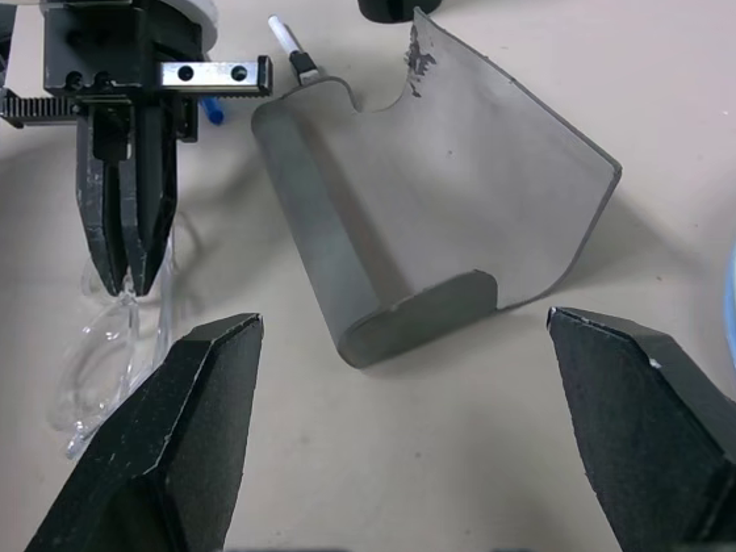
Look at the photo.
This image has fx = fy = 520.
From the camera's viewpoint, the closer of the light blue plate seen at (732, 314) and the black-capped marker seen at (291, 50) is the light blue plate.
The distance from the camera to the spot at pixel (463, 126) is 23.6 centimeters.
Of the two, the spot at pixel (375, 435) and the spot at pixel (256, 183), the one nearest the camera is the spot at pixel (375, 435).
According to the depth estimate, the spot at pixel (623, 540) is 7.9 centimeters from the camera.
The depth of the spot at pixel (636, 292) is 18.5 centimeters.
